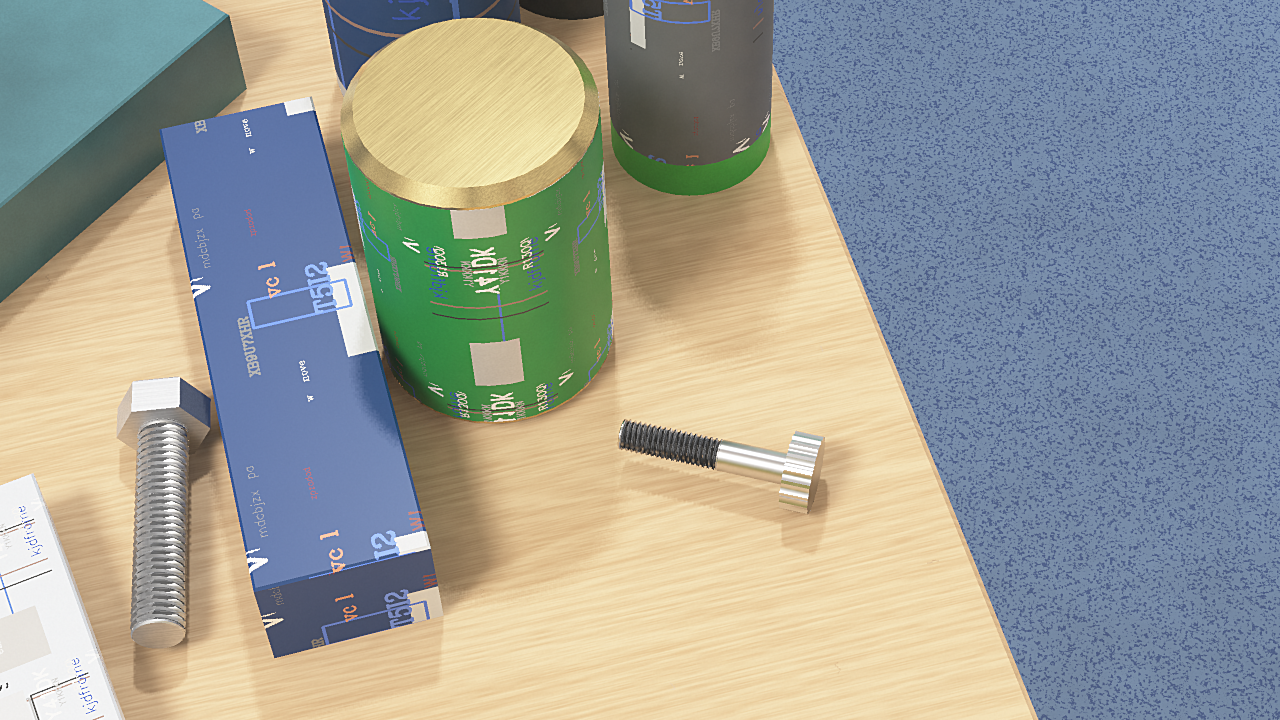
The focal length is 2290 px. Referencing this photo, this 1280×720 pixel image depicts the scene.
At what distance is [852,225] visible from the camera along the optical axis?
5.772 feet

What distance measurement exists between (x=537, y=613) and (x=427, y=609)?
3.2cm

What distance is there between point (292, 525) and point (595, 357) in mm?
117

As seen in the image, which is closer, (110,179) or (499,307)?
(499,307)

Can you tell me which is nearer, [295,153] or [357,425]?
[357,425]

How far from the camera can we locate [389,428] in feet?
2.194

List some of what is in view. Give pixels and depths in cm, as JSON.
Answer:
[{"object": "bolt", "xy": [161, 500], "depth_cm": 67.8}]

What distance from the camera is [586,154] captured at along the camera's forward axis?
25.33 inches

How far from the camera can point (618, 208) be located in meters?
0.768

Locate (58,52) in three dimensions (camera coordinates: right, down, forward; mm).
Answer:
(-195, -103, 768)

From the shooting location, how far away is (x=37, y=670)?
63.8 centimetres

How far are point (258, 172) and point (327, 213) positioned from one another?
3.0 cm

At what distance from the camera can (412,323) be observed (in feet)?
2.236

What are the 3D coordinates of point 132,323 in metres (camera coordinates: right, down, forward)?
(-0.165, -0.012, 0.745)

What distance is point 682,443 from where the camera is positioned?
69.0 cm

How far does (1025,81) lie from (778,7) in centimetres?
21.5

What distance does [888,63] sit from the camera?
1.862 metres

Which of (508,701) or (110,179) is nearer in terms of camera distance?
(508,701)
